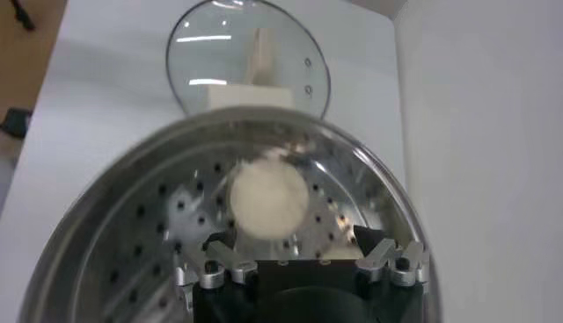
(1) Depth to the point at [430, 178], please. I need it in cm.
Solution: 52.3 centimeters.
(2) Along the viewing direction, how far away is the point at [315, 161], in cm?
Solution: 31.3 centimeters.
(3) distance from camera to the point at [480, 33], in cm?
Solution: 47.1 centimeters.
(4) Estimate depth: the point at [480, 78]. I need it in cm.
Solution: 46.0 centimeters.
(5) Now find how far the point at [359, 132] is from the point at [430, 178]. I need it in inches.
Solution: 6.0 inches.
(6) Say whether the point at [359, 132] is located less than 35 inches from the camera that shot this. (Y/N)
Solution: Y.
